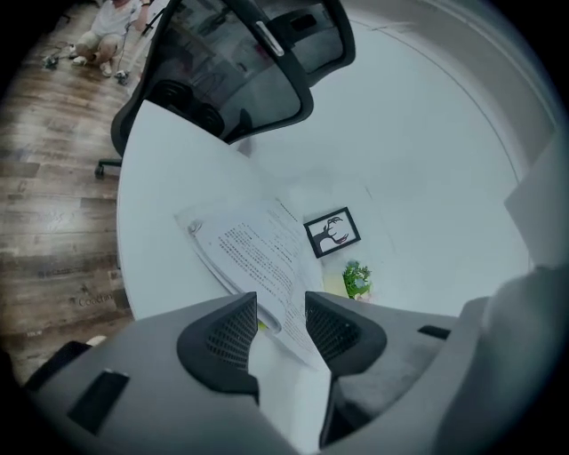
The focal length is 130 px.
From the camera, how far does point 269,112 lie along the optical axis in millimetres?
340

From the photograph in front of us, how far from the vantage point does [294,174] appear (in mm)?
626

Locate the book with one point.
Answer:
(258, 258)

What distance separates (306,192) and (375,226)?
338 mm

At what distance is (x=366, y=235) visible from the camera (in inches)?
20.07

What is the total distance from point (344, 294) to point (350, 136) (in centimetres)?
67.8

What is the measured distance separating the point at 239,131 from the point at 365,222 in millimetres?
611

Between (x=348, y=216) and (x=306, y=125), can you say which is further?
(x=306, y=125)

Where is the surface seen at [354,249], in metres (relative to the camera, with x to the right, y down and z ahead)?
(0.302, 0.094, 0.529)

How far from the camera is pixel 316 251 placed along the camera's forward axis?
0.526 metres

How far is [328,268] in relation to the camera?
567mm

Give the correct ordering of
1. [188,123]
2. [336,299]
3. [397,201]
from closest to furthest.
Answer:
[336,299]
[188,123]
[397,201]

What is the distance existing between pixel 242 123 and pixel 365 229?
62.4cm

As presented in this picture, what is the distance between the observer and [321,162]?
0.577 meters

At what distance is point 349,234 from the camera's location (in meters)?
0.520

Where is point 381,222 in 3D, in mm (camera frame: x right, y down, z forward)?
(409, -20, 485)

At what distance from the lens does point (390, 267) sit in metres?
0.468

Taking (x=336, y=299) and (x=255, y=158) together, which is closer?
(x=336, y=299)
